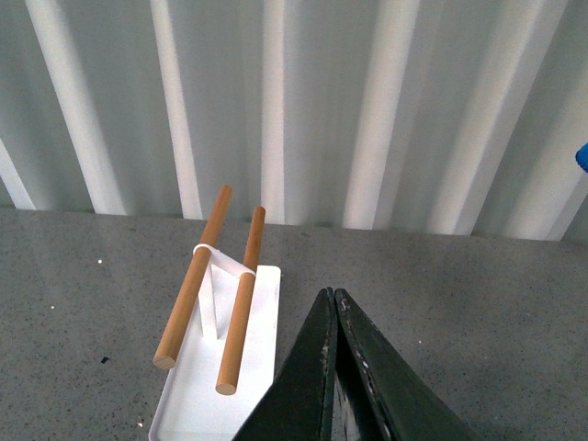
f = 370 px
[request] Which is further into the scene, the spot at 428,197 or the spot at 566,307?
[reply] spot at 428,197
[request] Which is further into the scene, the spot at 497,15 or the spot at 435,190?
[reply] spot at 435,190
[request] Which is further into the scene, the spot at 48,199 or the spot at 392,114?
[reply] spot at 48,199
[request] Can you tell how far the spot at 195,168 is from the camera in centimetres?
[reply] 57.5
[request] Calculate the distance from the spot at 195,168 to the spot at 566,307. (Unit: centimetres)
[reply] 57.7
